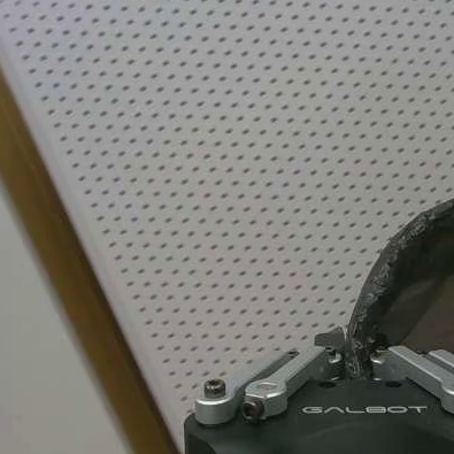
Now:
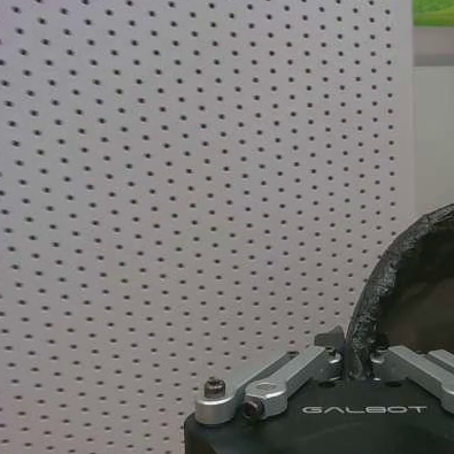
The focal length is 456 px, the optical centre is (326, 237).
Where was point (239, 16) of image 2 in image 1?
[399, 160]
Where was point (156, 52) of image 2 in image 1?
[350, 209]
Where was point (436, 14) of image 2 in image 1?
out of view
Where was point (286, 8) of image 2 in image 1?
[430, 138]
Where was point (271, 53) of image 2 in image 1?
[430, 175]
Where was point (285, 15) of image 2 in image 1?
[431, 144]
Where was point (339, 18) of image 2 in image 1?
out of view
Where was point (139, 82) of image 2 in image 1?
[345, 235]
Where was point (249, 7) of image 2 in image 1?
[403, 149]
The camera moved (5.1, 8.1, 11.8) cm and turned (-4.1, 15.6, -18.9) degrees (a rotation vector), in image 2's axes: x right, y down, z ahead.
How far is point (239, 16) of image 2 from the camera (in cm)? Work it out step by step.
In image 1: (399, 160)
Lens distortion: small
Without the rotation = (399, 160) rotated by (4.1, -15.6, 18.9) degrees = (303, 135)
Parallax in y = 135 - 16 = 119 px
Pixels from centre = 135 - 237 = -102 px
Depth = (focal length * move down - pixels from centre * move ahead) / parallax = (456 * 8.1 - (-102) * 11.8) / 119 = (3693.6 - (-1203.6)) / 119 = 4897.2 / 119 = 41.2 cm
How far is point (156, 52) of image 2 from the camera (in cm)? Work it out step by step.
In image 1: (350, 209)
Lens distortion: small
Without the rotation = (350, 209) rotated by (4.1, -15.6, 18.9) degrees = (240, 164)
Parallax in y = 164 - 52 = 112 px
Pixels from centre = 164 - 237 = -73 px
Depth = (focal length * move down - pixels from centre * move ahead) / parallax = (456 * 8.1 - (-73) * 11.8) / 112 = (3693.6 - (-861.4)) / 112 = 4555 / 112 = 40.7 cm
